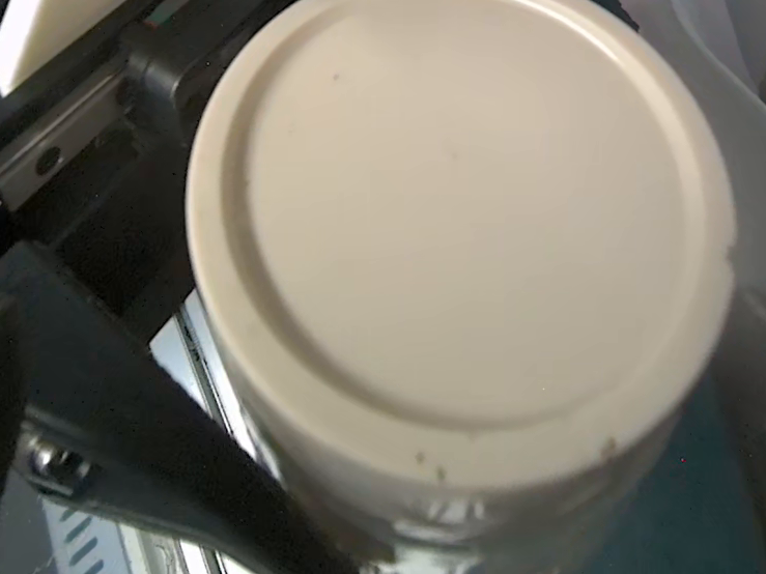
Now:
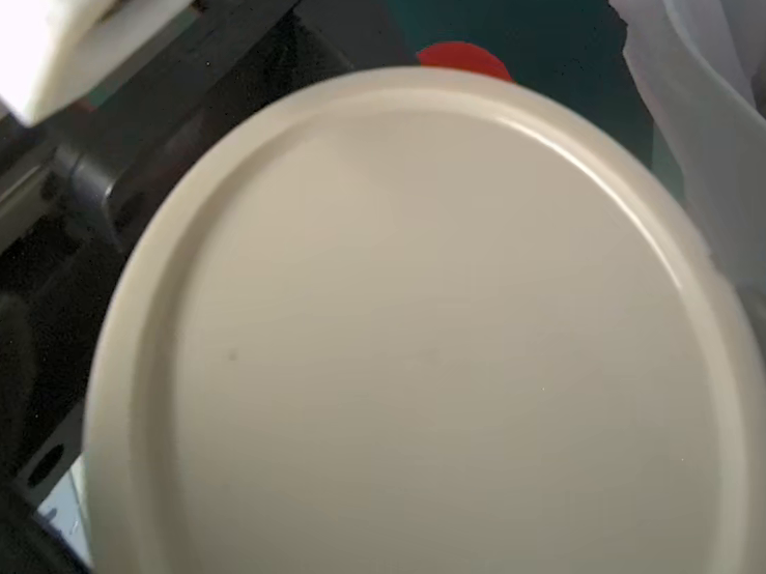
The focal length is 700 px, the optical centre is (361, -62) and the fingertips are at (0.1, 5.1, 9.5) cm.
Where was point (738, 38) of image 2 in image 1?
[744, 40]
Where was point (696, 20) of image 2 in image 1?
[702, 19]
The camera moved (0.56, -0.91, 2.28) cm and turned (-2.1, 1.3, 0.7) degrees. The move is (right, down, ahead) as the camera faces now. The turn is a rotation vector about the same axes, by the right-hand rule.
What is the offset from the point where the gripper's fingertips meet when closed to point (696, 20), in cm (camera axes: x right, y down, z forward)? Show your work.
Same point in image 1: (702, 19)
Lens distortion: small
Corrected for the turn = (702, 19) rotated by (2.1, -1.3, -0.7) degrees = (682, -12)
Disparity in y = -12 - 20 = -32 px
Pixels from centre = -12 - (-62) = 50 px
Depth = (focal length * move down - pixels from centre * move ahead) / disparity = (700 * (-0.91) - 50 * 2.28) / (-32) = (-637 - 114) / (-32) = -751 / (-32) = 23.5 cm
Right of the camera: about 11.2 cm
Down from the camera: about 2.6 cm
From the fingertips = (right, down, depth) - fingertips = (11.2, 2.6, 23.5) - (0.1, 5.1, 9.5) = (11.1, -2.5, 14.0) cm
Would closing now pinch that exact spot? no
